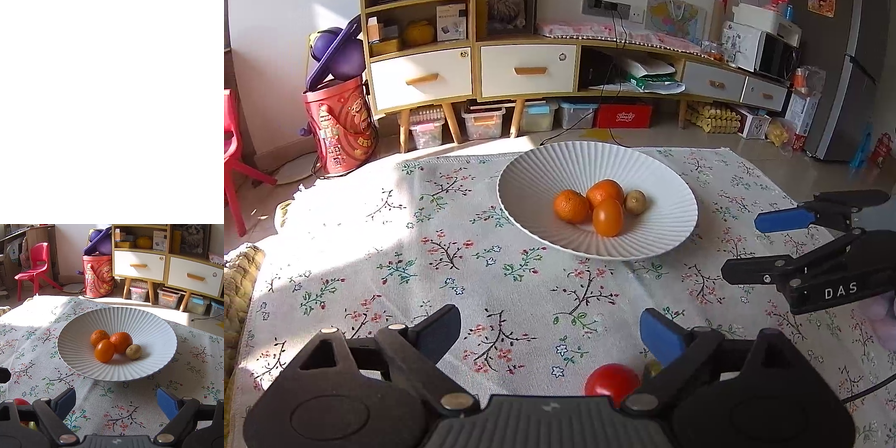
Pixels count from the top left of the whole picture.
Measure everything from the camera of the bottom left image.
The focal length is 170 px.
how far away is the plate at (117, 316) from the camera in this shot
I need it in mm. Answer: 355 mm
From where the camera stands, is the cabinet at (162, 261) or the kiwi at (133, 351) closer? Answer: the kiwi
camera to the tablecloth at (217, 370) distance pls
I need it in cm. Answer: 27.9 cm
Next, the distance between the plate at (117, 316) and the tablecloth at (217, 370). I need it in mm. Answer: 238 mm
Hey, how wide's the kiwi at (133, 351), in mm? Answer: 25 mm
